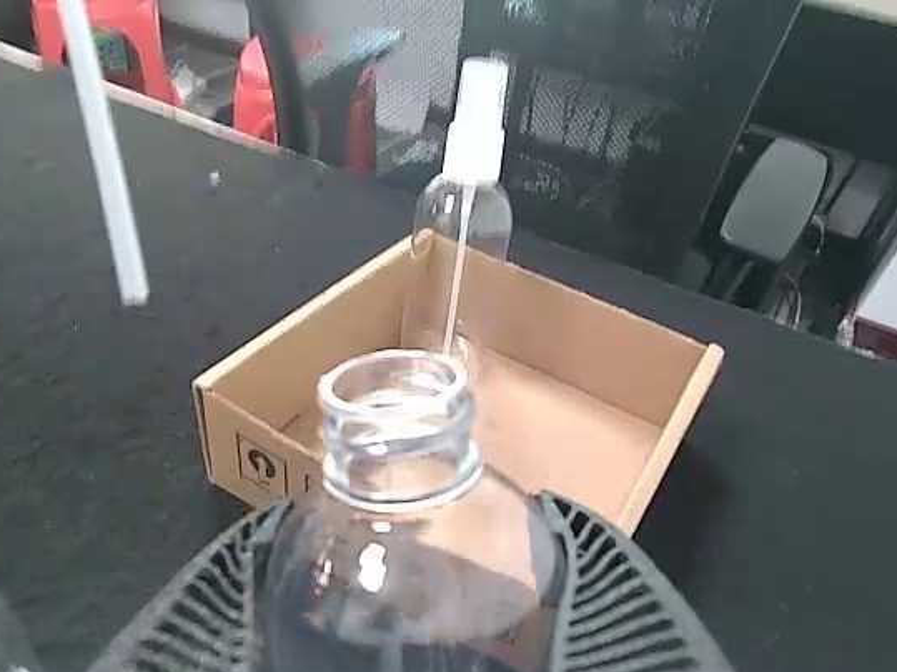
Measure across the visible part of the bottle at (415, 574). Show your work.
Actual span: about 4.0 cm
Endpoints: (268, 574), (558, 574)
Apparent span = 558 - 268 = 290 px
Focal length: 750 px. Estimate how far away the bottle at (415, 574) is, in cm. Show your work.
Depth = focal length * actual span / apparent span = 750 * 4.0 / 290 = 10.3 cm
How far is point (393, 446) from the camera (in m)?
0.099
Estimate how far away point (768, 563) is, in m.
0.304
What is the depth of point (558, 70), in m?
0.598
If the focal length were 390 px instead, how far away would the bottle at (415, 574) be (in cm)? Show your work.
Depth = focal length * actual span / apparent span = 390 * 4.0 / 290 = 5.4 cm
